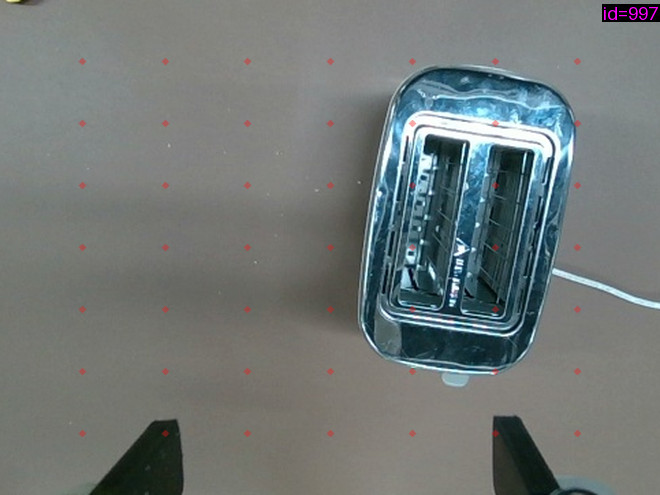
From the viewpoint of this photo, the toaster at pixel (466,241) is 42.0 cm away.
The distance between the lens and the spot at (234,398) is 65.0 cm.
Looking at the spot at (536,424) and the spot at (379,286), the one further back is the spot at (536,424).
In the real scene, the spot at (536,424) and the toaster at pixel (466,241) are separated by 33.2 cm, point to point.
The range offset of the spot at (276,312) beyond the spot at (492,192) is 10.1 cm.
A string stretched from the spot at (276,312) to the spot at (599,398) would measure 40.0 cm.
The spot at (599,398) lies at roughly 61.4 cm from the camera.
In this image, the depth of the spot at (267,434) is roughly 65.5 cm.
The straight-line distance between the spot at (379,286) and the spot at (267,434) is 31.5 cm.
